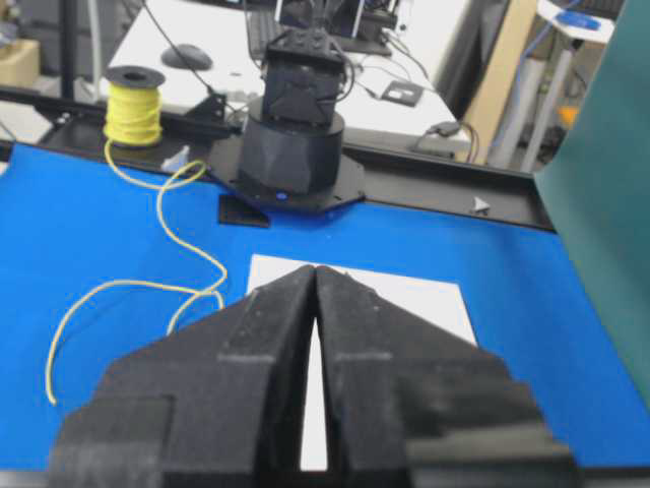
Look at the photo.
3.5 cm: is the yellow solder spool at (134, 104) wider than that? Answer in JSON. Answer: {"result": true}
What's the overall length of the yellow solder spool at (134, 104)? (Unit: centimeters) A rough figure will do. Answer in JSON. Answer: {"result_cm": 10}
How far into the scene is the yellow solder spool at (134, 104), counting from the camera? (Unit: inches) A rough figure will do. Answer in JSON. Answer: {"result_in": 31}
